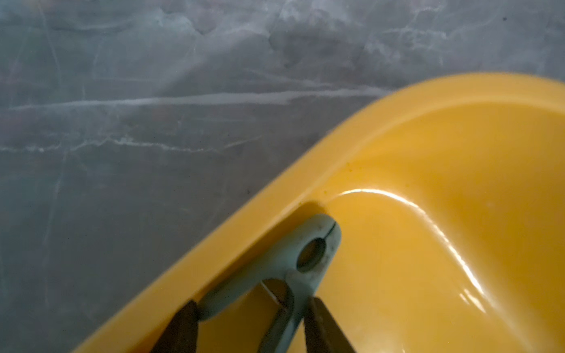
<question>Is the spot at (519, 25) set back farther from the camera than the pale teal clothespin at pixel (294, 271)? (Y/N)</question>
<answer>Y</answer>
<question>Find the distance between the spot at (467, 11) and the camera.</question>
<answer>13.3 centimetres</answer>
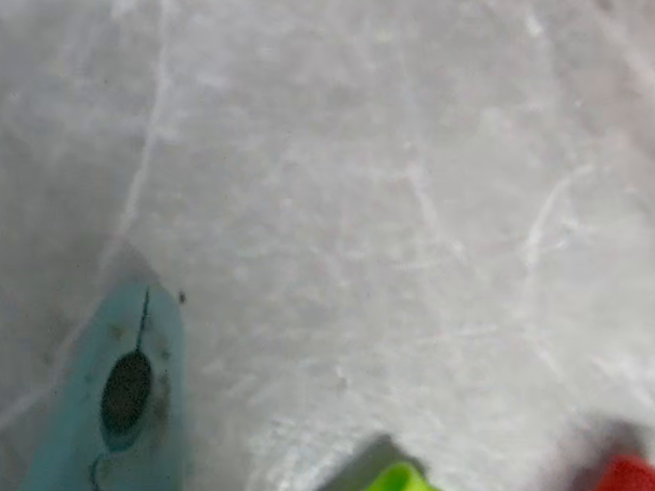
<question>Find the distance between the teal clothespin at pixel (106, 454) and the camera.</question>
<answer>9.9 centimetres</answer>
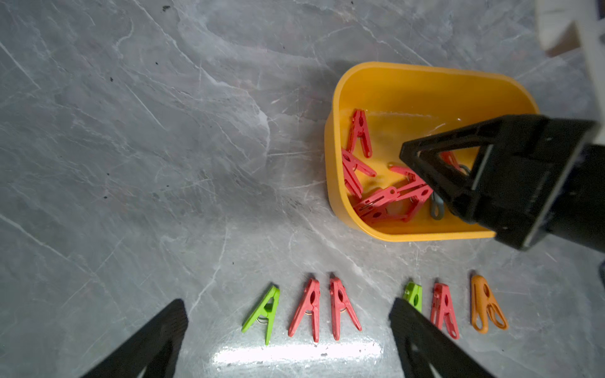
<question>Find the distance between the yellow storage box at pixel (337, 163) and the camera.</question>
<answer>18.6 centimetres</answer>
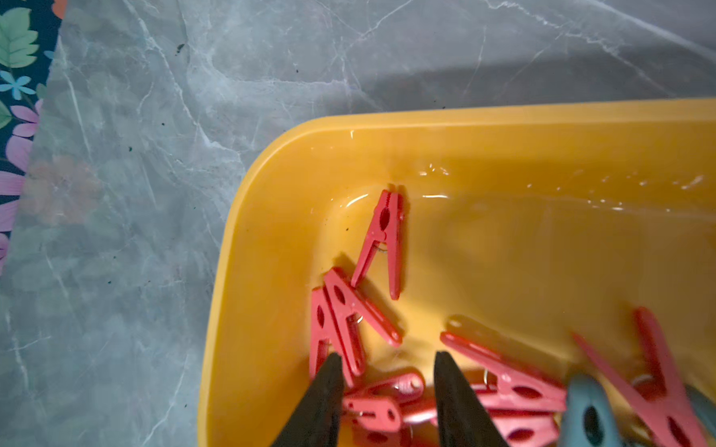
<question>Find the distance between the red clothespin at pixel (373, 413) and the camera.</question>
<answer>14.1 centimetres</answer>
